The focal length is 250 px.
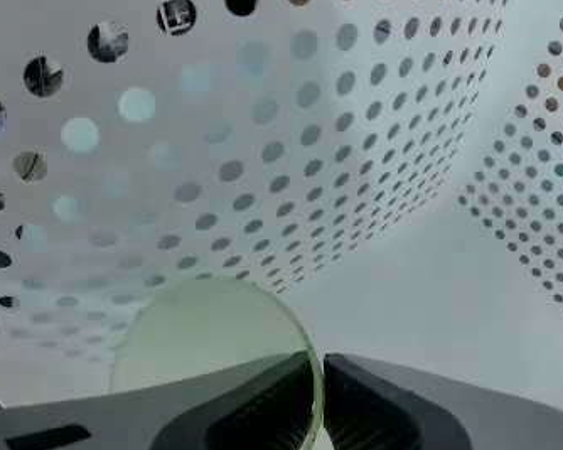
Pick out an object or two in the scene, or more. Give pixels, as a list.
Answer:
- white perforated basket (334, 81)
- pale green see-through cup (201, 334)

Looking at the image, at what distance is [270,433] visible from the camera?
7.6 centimetres

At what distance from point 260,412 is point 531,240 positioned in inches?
8.70

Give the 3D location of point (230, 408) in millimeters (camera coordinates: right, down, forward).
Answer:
(-16, 53, 65)

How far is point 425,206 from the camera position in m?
0.20

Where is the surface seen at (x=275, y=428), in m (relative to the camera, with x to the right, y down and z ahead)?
(-0.004, 0.073, 0.078)

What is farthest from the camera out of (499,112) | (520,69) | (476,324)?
(476,324)

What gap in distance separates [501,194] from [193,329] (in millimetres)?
236

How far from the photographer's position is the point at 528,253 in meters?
0.15

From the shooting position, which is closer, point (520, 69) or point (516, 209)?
point (520, 69)

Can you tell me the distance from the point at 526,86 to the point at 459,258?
14.0cm

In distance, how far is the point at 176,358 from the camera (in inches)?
5.09

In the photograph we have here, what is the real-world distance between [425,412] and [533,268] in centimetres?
19.2

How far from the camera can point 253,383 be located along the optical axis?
79 millimetres

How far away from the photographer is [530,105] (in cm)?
11.0

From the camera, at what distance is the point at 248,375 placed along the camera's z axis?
86 mm

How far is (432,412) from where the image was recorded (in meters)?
0.06

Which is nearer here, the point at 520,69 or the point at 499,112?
the point at 520,69
